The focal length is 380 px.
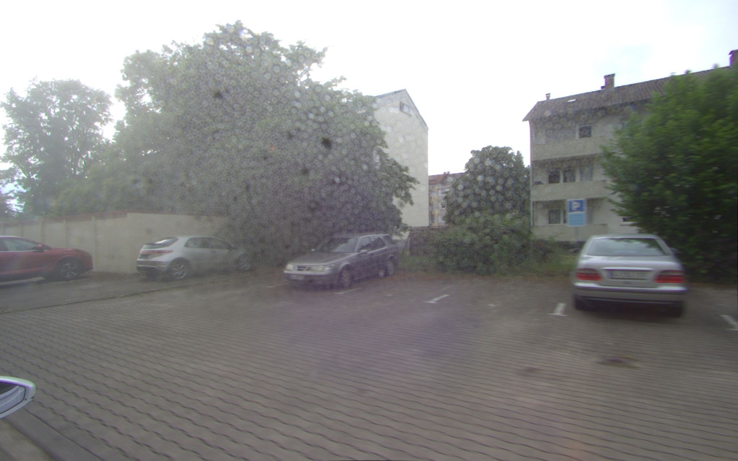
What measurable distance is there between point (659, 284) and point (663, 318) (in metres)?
0.90

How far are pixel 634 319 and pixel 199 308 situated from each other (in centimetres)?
836

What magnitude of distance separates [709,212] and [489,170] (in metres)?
43.6

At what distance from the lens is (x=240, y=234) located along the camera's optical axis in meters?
17.7

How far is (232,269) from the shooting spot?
15584 millimetres

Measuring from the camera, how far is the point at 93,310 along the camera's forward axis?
7.96m

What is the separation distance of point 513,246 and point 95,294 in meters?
12.3

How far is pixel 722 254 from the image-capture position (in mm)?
9240

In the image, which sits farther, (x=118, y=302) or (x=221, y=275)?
(x=221, y=275)

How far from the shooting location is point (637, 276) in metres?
6.11

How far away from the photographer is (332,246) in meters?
12.6

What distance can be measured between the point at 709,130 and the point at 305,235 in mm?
13311

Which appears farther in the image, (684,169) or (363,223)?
(363,223)

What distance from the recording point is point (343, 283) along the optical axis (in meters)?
10.3

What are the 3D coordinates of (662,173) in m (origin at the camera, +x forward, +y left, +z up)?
(10.91, -8.47, 1.77)

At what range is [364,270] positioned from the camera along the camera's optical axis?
11.3m

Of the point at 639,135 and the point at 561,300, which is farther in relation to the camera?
the point at 639,135

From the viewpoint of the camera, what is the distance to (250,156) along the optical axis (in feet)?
47.2

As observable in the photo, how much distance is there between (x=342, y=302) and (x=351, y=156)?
7620mm

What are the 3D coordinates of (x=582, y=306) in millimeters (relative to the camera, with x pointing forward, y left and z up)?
(7120, -4015, -1257)

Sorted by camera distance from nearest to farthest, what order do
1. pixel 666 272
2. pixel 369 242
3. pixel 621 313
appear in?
1. pixel 666 272
2. pixel 621 313
3. pixel 369 242

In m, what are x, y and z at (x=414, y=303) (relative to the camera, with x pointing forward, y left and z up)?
(8.08, -0.97, -1.37)

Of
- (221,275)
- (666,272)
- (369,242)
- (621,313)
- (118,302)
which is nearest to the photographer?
(666,272)
